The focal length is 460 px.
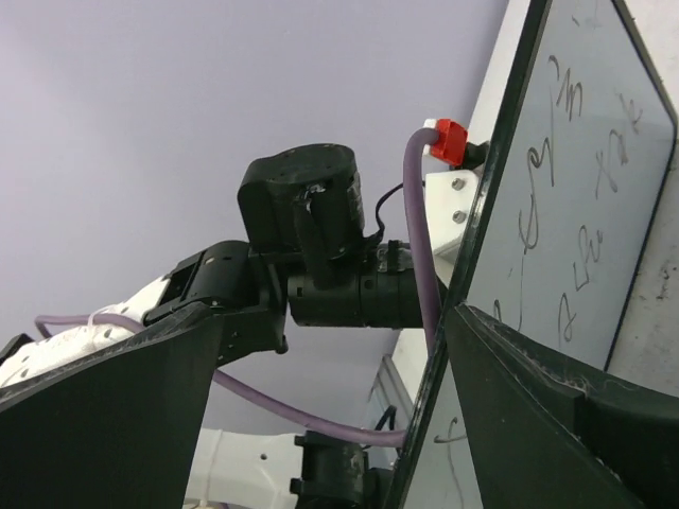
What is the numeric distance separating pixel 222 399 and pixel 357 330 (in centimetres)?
24.6

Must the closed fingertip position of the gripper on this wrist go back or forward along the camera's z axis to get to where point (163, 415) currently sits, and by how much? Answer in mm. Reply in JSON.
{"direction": "back", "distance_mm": 45}

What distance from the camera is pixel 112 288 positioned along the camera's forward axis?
680 mm

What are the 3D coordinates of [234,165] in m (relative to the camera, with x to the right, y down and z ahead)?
(-0.149, -0.127, 0.659)

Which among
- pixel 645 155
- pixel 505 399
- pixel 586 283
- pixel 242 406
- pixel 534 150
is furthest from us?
pixel 242 406

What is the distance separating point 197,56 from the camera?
62.3 centimetres

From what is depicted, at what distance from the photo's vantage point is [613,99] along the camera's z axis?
216mm

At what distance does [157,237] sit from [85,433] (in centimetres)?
64.2

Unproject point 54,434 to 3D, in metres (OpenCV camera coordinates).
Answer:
(-0.040, 0.025, 0.065)

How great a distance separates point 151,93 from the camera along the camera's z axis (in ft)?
2.056

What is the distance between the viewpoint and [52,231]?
652mm

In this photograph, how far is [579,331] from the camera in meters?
0.244

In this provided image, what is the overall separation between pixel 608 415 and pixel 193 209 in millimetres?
662

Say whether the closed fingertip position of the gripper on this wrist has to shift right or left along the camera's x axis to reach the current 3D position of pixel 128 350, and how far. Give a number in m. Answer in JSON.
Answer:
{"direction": "left", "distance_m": 0.042}

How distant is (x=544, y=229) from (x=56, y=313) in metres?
0.709

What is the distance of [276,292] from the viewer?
29.9 cm

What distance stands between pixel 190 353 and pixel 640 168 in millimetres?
265

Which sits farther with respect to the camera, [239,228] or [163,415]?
[239,228]

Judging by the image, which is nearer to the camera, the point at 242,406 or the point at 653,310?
the point at 653,310

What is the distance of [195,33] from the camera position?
2.019ft

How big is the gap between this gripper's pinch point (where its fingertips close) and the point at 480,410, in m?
0.055

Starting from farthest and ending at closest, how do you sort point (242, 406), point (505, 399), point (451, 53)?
1. point (242, 406)
2. point (451, 53)
3. point (505, 399)

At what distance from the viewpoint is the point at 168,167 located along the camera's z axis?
651 mm

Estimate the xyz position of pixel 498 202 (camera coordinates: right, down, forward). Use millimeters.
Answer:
(56, -19, 162)

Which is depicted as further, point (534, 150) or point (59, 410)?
point (534, 150)

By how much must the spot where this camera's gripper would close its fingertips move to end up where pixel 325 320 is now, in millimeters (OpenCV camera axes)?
(-7, 26, 154)

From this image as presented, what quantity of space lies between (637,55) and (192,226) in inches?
22.81
